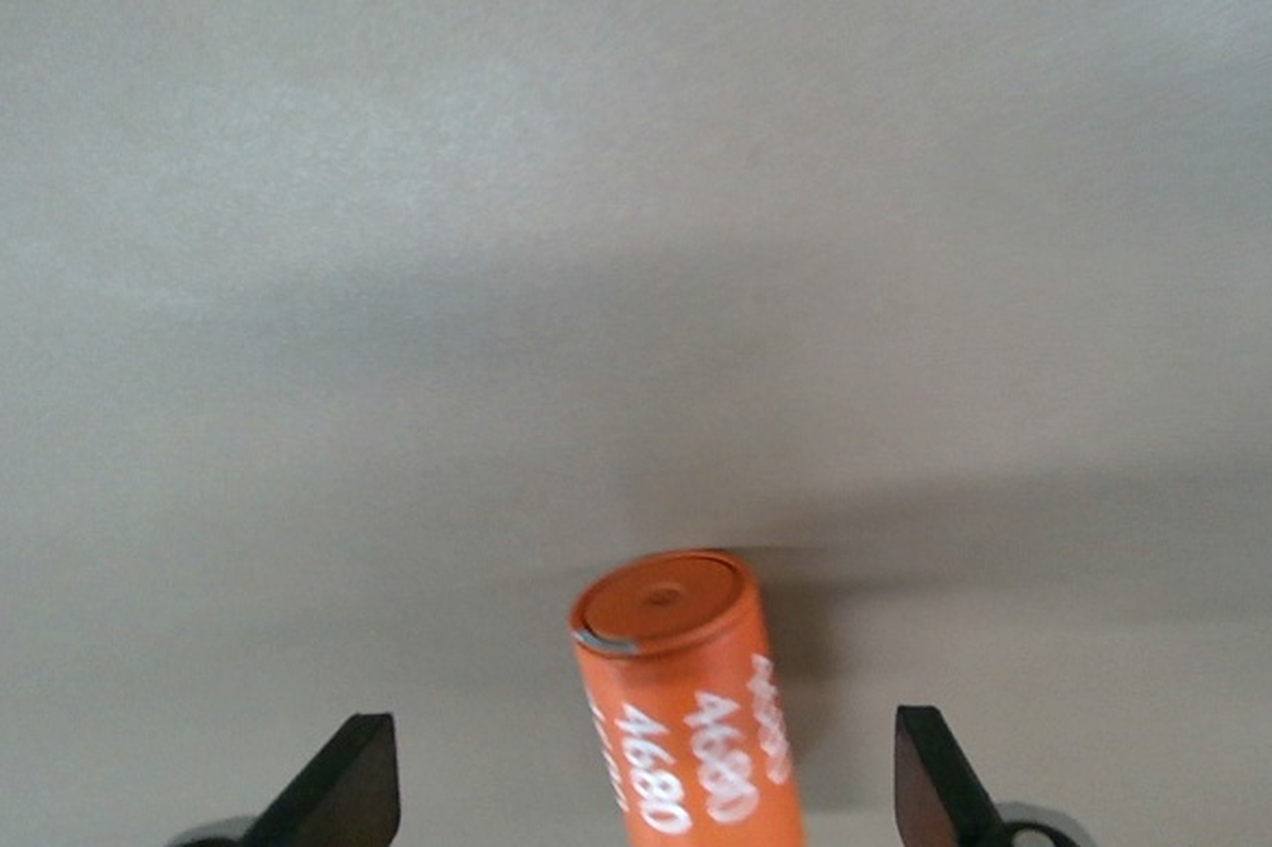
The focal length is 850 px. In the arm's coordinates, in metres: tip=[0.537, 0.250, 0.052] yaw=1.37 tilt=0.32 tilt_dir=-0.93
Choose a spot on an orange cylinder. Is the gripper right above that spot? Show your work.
Orange cylinder: at (669, 639)
Where the gripper would land: (681, 655)
Gap right in the image ~ -0.003 m
Gap up in the image ~ 0.004 m
Image right, in the arm's axes = (cos(yaw), sin(yaw)) = (cos(1.37), sin(1.37)) = (0.199, 0.980)
Image up, in the arm's axes = (-sin(yaw), cos(yaw)) = (-0.980, 0.199)
Move = gap right * image right + gap up * image up = -0.003 * (0.199, 0.980) + 0.004 * (-0.980, 0.199) = (-0.005, -0.002) m
Goal = tip + move = (0.537, 0.250) + (-0.005, -0.002) = (0.532, 0.248) m
Length of the move = sqrt((-0.005)**2 + (-0.002)**2) = 0.005 m
Lined up (within 0.02 m)? 0.005 < 0.02, so yes
